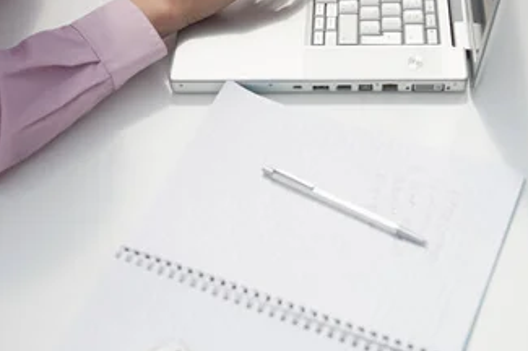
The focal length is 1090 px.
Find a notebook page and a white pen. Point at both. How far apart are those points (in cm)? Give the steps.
Notebook page: at (325, 238), depth ≈ 82.6 cm
White pen: at (343, 205), depth ≈ 83.8 cm
Difference in the image plane ≈ 2.8 cm
Depth difference = 83.8 - 82.6 = 1.2 cm
Distance = sqrt(difference in the image plane^2 + depth difference^2) = sqrt(2.8^2 + 1.2^2) = 3.0 cm
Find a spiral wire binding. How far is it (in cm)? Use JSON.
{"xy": [291, 314], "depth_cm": 79.1}
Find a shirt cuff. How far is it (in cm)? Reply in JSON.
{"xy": [122, 39], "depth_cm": 91.2}
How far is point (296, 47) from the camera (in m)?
0.931
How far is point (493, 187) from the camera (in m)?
0.851
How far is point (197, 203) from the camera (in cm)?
84.9
